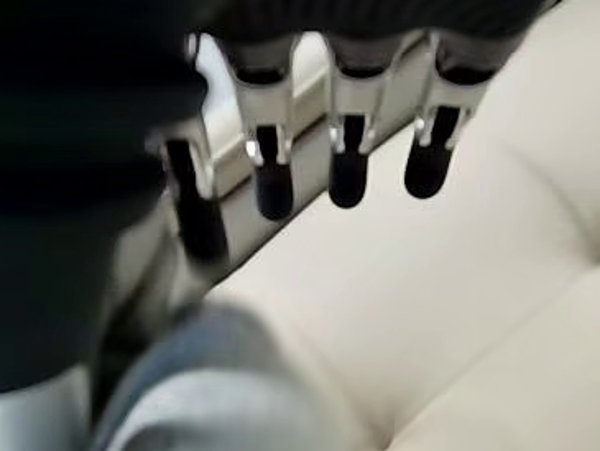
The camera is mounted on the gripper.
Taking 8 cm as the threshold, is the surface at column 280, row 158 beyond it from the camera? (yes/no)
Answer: yes
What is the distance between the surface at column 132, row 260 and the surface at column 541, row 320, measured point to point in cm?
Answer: 38.4
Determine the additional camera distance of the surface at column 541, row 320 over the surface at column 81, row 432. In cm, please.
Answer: 32.0
